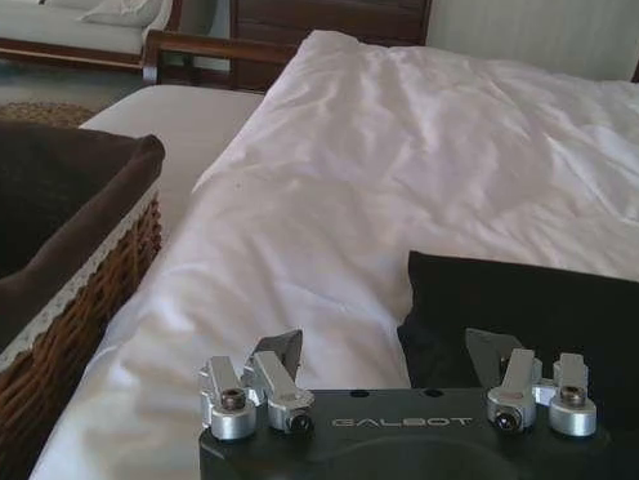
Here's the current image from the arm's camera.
What's the distance to the point at 155,332 from the camera position? Round it.
Answer: 29 cm from the camera.
Where along the depth axis is the point at 178,147, counting from the camera? Round it.
Answer: 111 cm, roughly.
What's the z-distance of the point at 447,27 from the camera? Round it.
Answer: That's 330 cm.
is the point at 259,182 nearer to camera compared to the point at 478,1
Yes or no?
Answer: Yes
Please report the distance between the lens and the point at 500,254. Round it.
Answer: It's 46 cm away.
